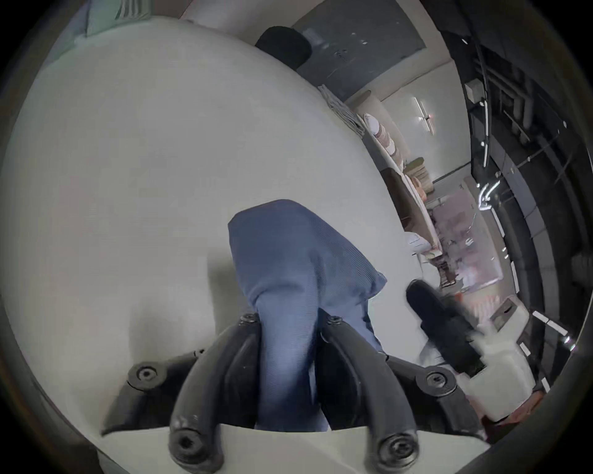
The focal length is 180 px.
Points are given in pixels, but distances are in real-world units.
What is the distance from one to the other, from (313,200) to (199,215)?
7.00 inches

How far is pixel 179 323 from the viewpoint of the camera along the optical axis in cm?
9.7

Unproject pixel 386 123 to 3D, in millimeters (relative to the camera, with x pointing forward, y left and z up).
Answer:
(2371, -1543, 1949)

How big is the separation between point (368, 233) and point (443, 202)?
7504 millimetres

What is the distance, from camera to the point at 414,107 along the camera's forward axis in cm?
216.1

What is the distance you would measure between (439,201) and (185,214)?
7501mm

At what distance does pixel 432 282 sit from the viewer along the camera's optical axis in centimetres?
295.8

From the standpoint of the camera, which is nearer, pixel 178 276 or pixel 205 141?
pixel 178 276

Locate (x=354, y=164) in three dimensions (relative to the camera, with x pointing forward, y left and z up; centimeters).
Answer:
(53.3, -18.9, 24.0)

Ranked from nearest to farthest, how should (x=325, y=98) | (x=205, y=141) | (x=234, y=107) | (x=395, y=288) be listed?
(x=205, y=141) → (x=234, y=107) → (x=395, y=288) → (x=325, y=98)

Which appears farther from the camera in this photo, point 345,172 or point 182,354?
point 345,172

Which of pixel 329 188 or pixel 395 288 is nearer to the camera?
pixel 329 188

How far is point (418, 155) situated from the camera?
129.50 inches

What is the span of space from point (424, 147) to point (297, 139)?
4447 millimetres

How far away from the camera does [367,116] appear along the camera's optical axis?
2181mm

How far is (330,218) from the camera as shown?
0.936ft

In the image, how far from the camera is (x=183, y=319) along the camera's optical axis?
101mm

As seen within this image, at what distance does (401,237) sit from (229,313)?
694mm

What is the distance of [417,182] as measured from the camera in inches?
148.71

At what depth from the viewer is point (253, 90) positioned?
0.987ft

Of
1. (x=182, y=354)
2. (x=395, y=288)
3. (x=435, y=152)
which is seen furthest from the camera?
(x=435, y=152)

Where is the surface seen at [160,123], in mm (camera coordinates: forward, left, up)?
(134, 159, 132)

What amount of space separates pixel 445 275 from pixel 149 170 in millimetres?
8496
